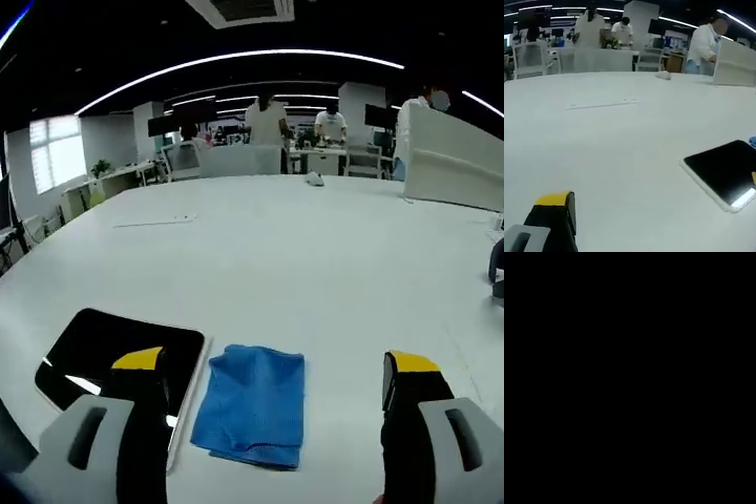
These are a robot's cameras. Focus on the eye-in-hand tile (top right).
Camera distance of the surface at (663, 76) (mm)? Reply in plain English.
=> Roughly 1080 millimetres from the viewpoint.
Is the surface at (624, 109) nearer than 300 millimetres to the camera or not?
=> No
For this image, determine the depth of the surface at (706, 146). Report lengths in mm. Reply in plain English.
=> 400 millimetres.
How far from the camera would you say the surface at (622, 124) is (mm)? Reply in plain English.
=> It's roughly 488 millimetres from the lens.
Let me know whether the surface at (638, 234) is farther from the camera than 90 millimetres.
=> Yes
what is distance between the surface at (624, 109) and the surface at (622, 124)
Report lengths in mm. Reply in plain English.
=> approx 115 millimetres
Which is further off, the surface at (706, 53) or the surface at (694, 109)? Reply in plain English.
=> It would be the surface at (706, 53).
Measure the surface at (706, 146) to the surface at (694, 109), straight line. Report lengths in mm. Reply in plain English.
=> The distance is about 255 millimetres.
